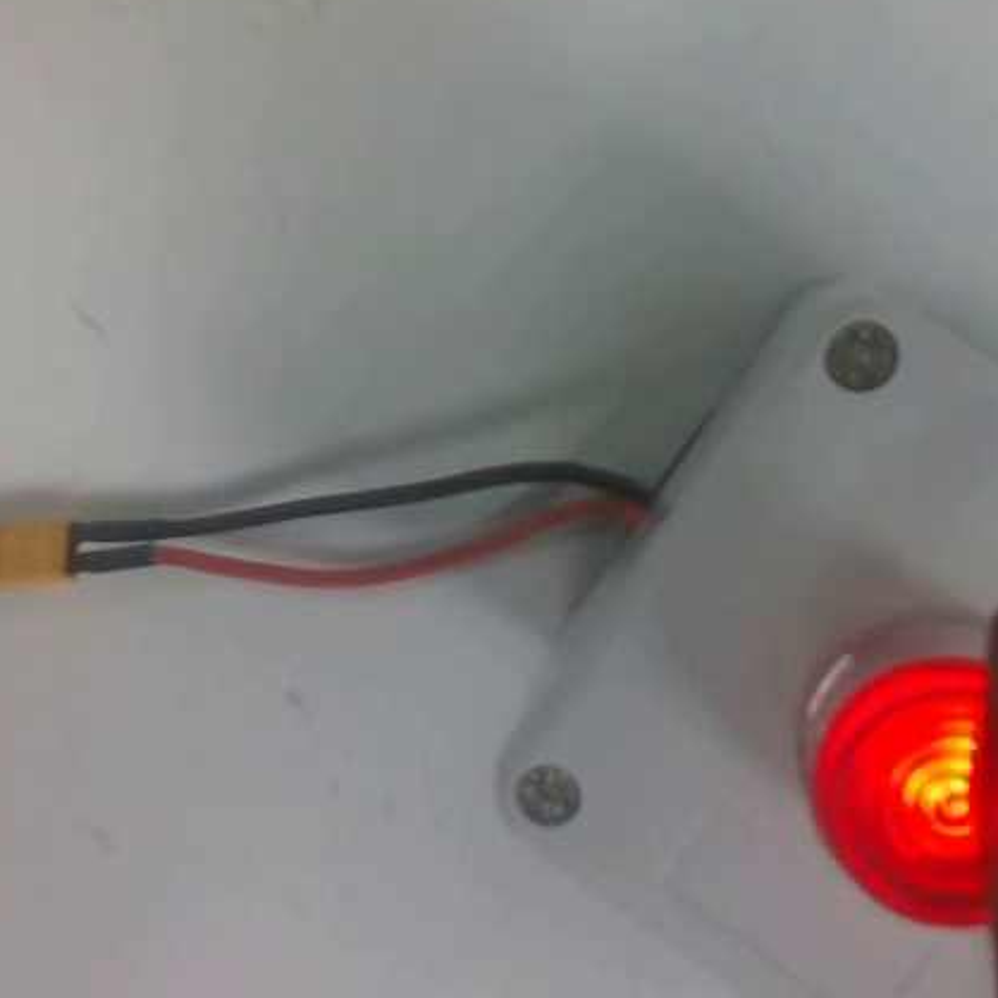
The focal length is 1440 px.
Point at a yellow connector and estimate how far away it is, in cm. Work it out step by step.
Pixel: (27, 555)
Endpoints: (21, 524), (21, 588)
Apparent span = 588 - 524 = 64 px
Real span: about 1.0 cm
Depth = focal length * real span / apparent span = 1440 * 1.0 / 64 = 22.5 cm
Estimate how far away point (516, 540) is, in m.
0.226
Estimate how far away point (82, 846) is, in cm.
24.7
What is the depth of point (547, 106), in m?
0.220
